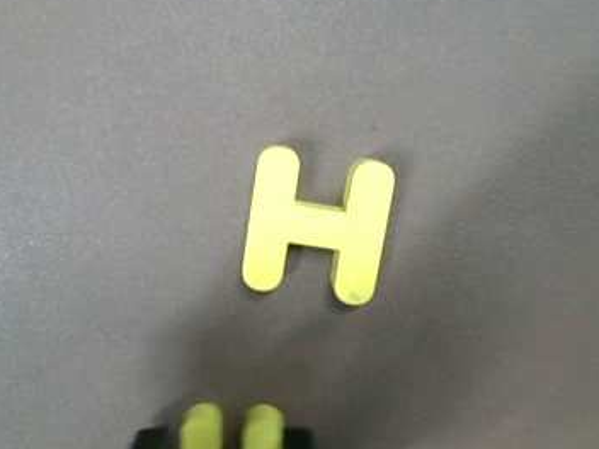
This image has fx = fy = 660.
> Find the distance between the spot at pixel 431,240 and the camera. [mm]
152
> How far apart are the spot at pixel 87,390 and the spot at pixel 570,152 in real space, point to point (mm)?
126
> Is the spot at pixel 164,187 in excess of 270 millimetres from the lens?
no
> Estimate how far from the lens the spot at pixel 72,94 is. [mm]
145
